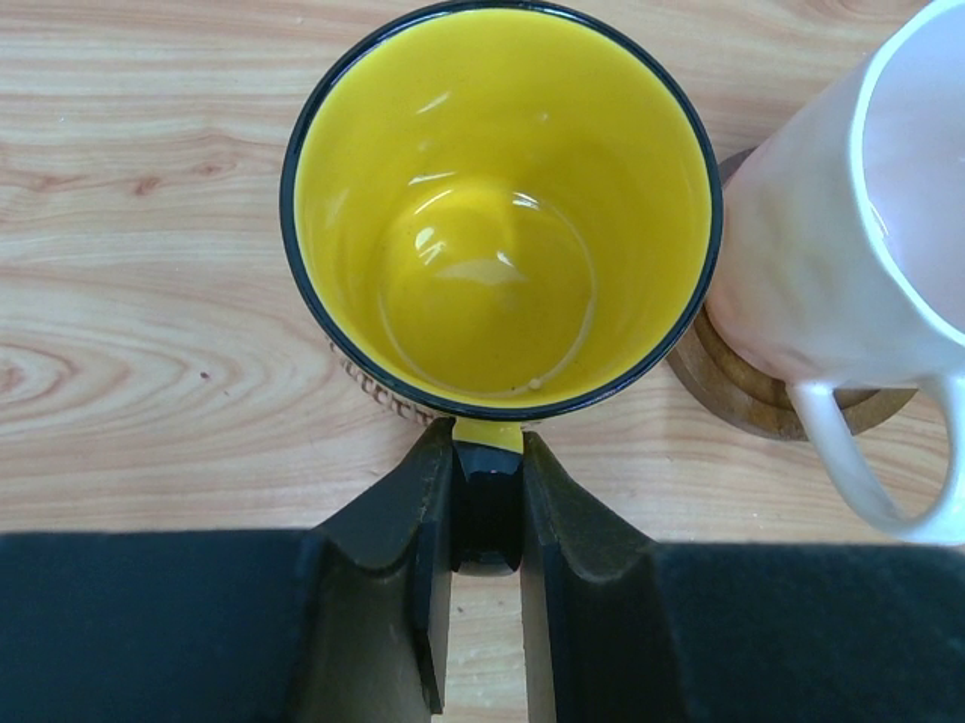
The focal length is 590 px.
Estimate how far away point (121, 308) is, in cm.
19.7
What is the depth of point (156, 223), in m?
0.201
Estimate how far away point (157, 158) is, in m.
0.203
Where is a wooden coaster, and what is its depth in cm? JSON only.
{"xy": [739, 392], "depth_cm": 20.4}
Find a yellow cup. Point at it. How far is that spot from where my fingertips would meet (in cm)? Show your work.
Where the fingertips would meet: at (488, 440), depth ≈ 14.9 cm
Yellow cup: at (501, 187), depth ≈ 18.2 cm
Forward = object depth - fingertip depth = 18.2 - 14.9 = 3.3 cm
Right of the fingertips ≈ 0.4 cm
Down from the fingertips ≈ -7.4 cm
Total distance = √(forward² + right² + down²) = √(3.3² + 0.4² + (-7.4)²) = 8.1 cm
